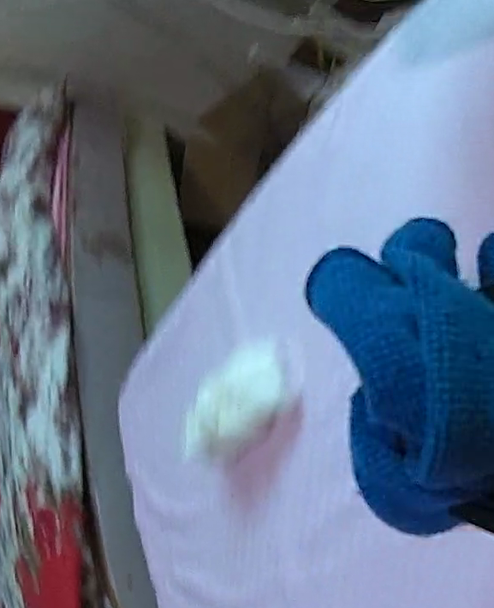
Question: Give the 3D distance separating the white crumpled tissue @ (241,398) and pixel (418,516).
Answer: 0.186 m

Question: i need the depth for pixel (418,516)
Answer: 0.110 m

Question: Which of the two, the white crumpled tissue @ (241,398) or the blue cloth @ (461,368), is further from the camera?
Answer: the white crumpled tissue

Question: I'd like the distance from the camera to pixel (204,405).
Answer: 0.304 m

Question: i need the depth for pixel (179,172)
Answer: 1.048 m

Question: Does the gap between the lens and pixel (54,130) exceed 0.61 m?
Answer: yes

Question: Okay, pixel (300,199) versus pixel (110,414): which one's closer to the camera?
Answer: pixel (300,199)

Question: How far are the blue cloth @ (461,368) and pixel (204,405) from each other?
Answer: 0.239 m

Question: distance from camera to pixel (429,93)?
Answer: 0.243 m

